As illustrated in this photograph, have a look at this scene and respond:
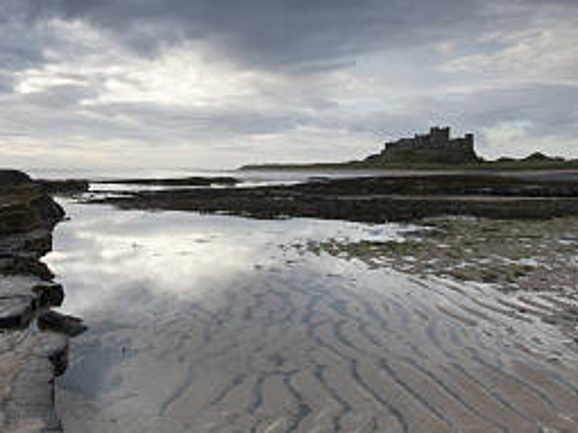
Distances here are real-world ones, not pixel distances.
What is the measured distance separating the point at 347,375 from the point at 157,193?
3521 centimetres

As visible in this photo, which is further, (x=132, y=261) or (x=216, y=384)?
(x=132, y=261)

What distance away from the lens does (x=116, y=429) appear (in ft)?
14.9

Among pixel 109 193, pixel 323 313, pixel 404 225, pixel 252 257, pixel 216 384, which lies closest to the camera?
pixel 216 384

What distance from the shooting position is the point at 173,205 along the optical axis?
94.7 feet

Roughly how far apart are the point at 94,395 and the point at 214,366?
4.48ft

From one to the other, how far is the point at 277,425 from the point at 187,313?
365 cm

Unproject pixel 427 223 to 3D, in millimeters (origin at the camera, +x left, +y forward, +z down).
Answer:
(-4651, 19723, 101)

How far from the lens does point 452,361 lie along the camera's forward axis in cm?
622

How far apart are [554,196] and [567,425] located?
2989 centimetres

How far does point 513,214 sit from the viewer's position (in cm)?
2237

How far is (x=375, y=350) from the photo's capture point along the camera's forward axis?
658 centimetres

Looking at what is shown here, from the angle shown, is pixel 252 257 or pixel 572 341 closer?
pixel 572 341

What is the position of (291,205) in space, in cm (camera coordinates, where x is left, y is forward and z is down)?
(13, 2793, -71)

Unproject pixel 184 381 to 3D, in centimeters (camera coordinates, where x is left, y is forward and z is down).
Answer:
(113, 561, 166)

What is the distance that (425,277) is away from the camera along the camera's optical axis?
10.4 meters

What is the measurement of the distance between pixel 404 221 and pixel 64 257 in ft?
41.0

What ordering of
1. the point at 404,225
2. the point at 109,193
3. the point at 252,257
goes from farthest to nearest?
the point at 109,193 > the point at 404,225 > the point at 252,257

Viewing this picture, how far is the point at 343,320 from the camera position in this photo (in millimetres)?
7768

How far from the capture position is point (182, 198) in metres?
33.8

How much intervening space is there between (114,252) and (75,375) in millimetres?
8159

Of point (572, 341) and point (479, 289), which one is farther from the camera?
point (479, 289)

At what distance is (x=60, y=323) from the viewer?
22.9 feet
